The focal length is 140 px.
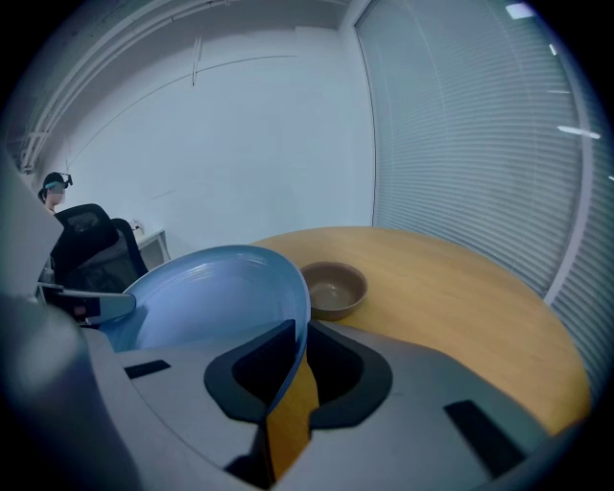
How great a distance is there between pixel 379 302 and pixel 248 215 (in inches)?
39.74

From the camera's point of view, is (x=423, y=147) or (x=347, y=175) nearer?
(x=423, y=147)

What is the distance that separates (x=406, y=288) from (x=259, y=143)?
1.09 meters

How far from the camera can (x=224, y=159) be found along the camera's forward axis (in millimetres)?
817

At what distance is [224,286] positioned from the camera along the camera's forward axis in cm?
17.7

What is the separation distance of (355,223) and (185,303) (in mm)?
1121

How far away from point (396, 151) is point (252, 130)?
2.975ft

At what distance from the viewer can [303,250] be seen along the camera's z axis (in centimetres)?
40.7

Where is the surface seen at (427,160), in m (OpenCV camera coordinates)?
(0.555, -0.398, 0.479)

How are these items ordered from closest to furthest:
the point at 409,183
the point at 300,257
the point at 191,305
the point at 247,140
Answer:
1. the point at 191,305
2. the point at 300,257
3. the point at 409,183
4. the point at 247,140

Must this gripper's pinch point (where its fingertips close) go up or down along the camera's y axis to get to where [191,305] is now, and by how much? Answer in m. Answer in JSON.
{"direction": "down", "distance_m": 0.025}

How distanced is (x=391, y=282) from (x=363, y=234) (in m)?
0.27

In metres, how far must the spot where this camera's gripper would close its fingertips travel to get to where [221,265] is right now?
0.14

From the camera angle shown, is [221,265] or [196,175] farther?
[196,175]

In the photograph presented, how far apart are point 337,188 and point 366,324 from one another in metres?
0.99

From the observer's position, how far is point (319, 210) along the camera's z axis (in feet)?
3.44

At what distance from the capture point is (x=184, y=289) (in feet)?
0.55

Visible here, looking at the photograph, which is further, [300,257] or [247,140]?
[247,140]

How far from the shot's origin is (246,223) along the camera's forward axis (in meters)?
1.02

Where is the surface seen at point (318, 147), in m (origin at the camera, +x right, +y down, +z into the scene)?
(0.092, -0.691, 0.869)

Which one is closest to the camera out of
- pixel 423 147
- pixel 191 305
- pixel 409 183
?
pixel 191 305

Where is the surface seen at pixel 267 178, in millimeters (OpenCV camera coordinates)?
(-264, -475, 919)

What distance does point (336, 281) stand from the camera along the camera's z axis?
10.11 inches

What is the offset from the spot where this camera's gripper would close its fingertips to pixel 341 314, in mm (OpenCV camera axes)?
(55, 37, 77)

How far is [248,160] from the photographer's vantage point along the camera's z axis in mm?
852

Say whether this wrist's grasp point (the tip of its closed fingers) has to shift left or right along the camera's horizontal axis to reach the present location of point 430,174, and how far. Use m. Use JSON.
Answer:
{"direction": "right", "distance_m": 0.569}

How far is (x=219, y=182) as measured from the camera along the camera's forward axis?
2.868 feet
